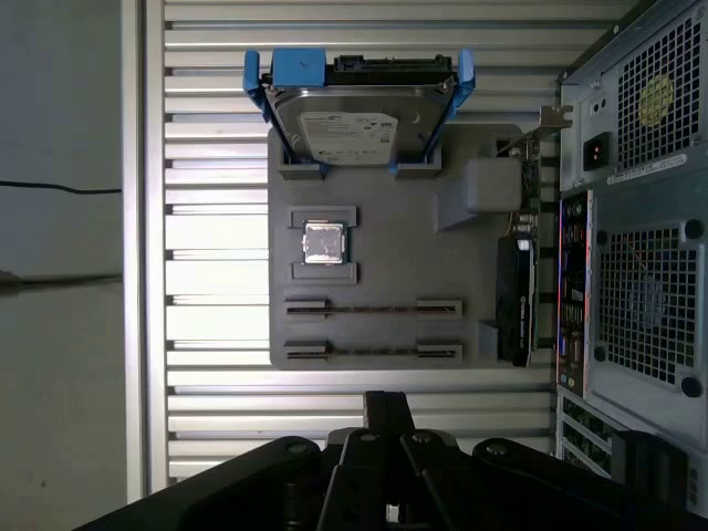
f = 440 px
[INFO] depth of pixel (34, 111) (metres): 1.217
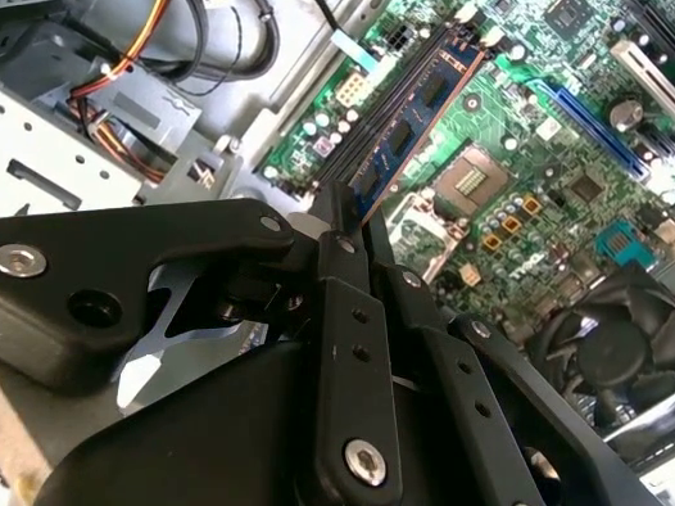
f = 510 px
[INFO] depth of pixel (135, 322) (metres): 0.070
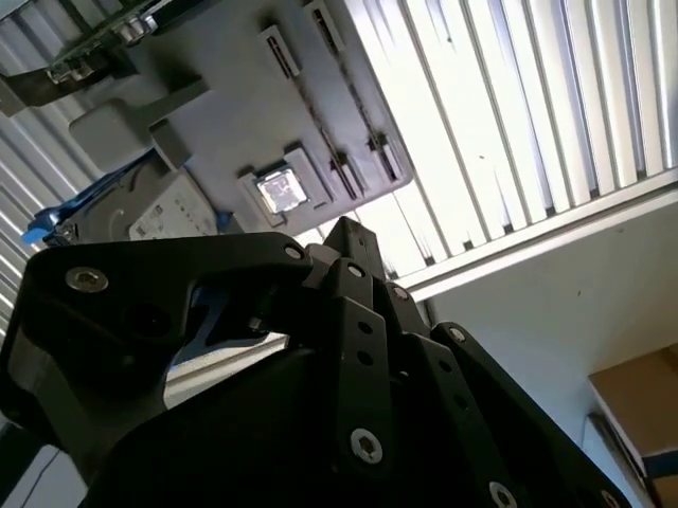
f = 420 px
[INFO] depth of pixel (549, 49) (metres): 0.315
